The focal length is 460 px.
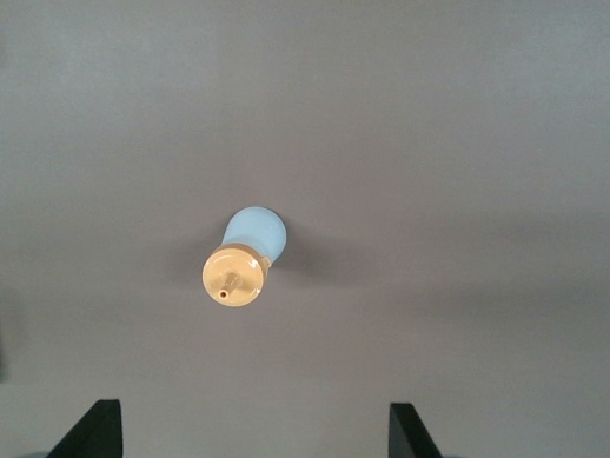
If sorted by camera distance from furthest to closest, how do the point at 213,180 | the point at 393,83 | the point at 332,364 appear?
the point at 332,364 > the point at 213,180 > the point at 393,83

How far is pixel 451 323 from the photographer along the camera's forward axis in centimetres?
55.3

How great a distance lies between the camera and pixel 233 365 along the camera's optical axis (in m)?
0.581

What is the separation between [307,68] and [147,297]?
334 mm

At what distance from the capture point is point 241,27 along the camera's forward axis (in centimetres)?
48.7

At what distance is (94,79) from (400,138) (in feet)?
1.138

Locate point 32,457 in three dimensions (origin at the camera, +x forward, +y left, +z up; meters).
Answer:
(0.630, 0.396, -0.332)

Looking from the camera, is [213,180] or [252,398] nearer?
[213,180]

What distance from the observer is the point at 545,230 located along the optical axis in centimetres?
52.2

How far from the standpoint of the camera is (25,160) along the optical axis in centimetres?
53.1

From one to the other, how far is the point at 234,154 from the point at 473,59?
273mm

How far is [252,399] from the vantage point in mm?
592

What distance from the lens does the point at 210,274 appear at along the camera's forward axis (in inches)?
15.21

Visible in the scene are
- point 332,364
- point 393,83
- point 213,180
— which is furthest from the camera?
point 332,364

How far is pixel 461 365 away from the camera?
56.6cm

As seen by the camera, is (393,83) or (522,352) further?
(522,352)

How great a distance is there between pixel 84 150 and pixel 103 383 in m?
0.310

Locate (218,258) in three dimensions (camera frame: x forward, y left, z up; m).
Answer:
(0.384, 0.074, -0.025)

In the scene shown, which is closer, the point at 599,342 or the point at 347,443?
the point at 599,342

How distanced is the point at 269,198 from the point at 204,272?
163mm

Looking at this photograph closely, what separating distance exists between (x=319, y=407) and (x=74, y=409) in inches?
13.37

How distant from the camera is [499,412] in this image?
580 millimetres

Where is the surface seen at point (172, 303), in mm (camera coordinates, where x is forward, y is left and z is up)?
(565, 167, -94)
